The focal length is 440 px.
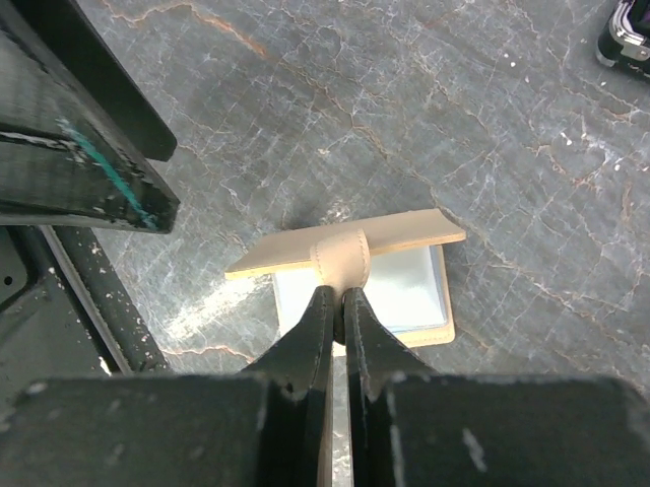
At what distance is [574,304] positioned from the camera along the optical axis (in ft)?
0.813

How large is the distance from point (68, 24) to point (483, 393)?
20.9 centimetres

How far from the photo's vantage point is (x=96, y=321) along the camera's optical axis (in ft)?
0.993

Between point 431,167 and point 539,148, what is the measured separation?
6.7cm

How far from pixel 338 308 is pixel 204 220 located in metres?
0.189

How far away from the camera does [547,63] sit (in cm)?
26.6

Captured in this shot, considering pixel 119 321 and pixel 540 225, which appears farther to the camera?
pixel 119 321

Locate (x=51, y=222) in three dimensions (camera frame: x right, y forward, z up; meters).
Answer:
(-0.078, 0.128, 0.006)

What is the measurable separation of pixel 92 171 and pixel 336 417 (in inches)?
3.75

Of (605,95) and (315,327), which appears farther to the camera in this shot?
(605,95)

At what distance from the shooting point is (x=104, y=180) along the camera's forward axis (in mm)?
128

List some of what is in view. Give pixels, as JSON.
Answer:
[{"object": "top cover", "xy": [405, 231]}]

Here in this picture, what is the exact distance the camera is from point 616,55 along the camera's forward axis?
23.8 centimetres

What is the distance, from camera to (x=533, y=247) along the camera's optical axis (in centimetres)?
25.5

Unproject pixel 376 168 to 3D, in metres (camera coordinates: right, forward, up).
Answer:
(0.033, 0.277, 0.047)

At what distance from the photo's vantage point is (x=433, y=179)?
10.65 inches

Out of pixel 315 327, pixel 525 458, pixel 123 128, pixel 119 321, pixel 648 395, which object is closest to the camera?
pixel 525 458

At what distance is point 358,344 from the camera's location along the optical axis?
0.092 meters
